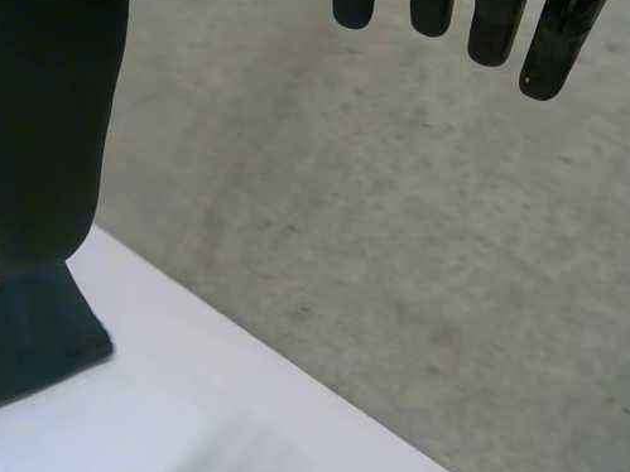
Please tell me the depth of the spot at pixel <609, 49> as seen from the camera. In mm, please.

~603 millimetres.

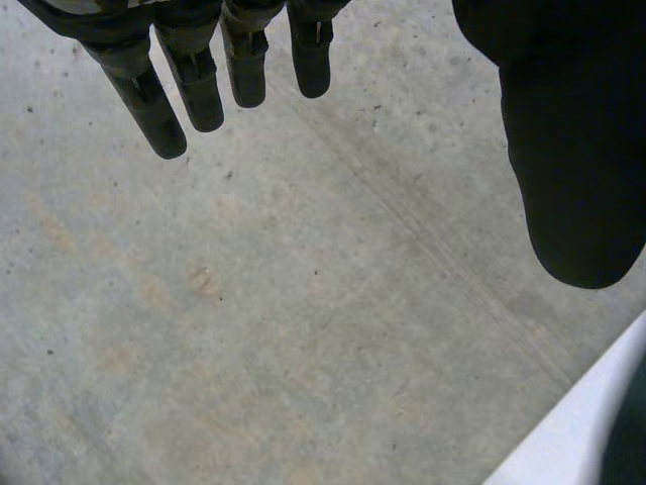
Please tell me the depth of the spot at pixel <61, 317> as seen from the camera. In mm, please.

~487 millimetres.

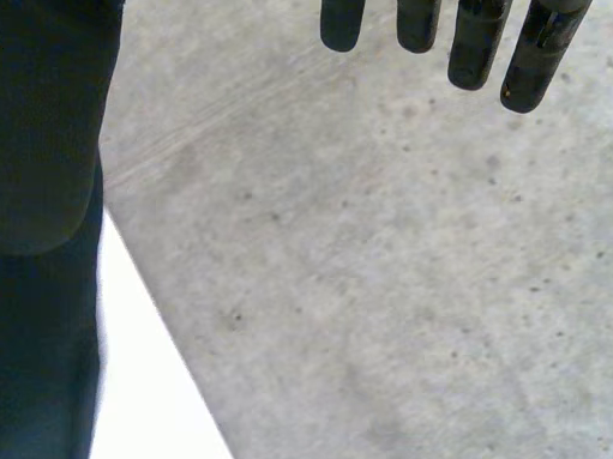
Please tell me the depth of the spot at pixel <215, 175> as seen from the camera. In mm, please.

~541 millimetres.

